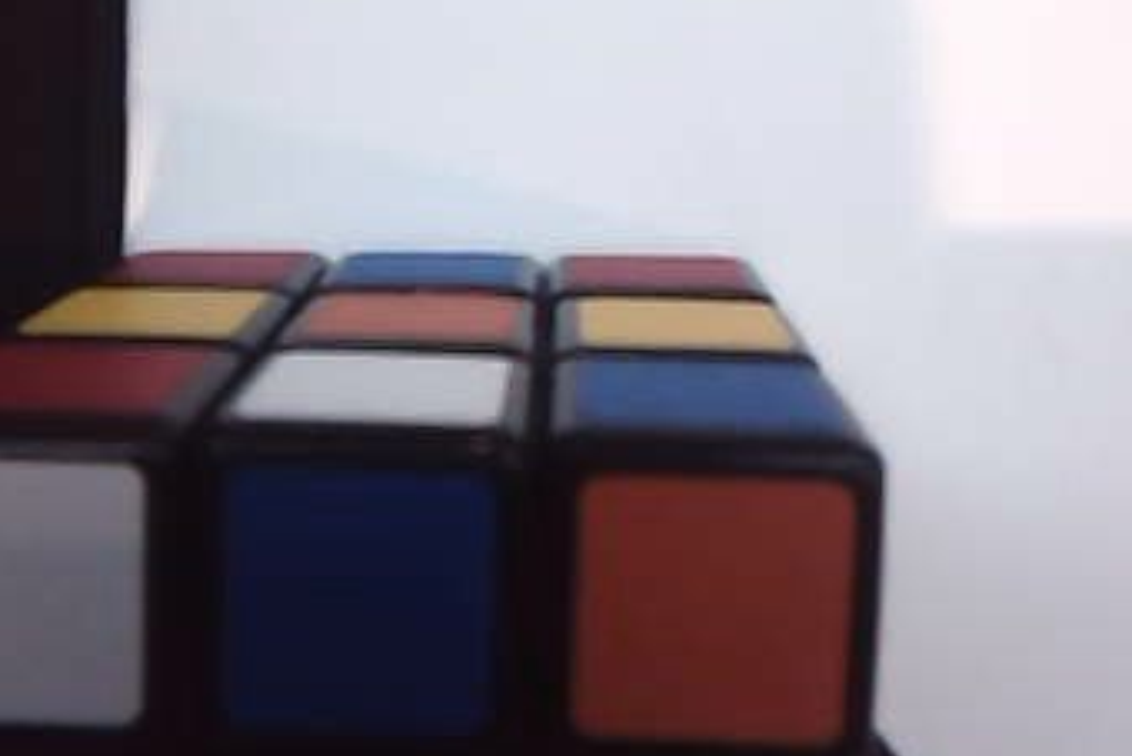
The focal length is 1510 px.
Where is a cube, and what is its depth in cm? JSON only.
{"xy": [717, 477], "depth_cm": 8.2}
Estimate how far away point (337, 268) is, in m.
0.13
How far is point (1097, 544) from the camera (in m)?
0.14
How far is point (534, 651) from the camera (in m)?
0.08
